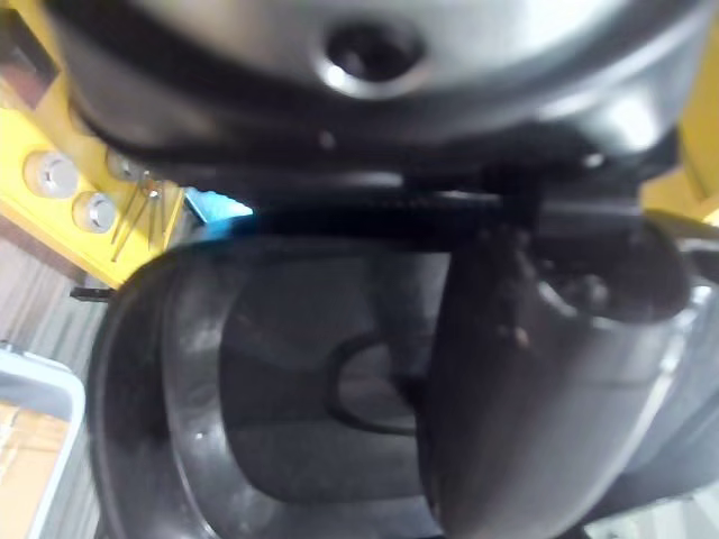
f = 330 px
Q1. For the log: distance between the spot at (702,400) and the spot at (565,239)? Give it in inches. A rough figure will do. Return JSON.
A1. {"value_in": 5}

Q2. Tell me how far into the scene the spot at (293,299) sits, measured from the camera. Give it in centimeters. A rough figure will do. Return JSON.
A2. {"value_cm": 9}

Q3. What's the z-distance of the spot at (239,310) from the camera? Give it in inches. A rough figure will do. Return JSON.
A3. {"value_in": 3}

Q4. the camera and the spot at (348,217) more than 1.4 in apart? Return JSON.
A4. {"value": true}

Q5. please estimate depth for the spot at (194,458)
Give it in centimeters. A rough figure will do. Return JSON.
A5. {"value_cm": 10}

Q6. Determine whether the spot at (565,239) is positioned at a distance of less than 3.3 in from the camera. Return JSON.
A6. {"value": true}

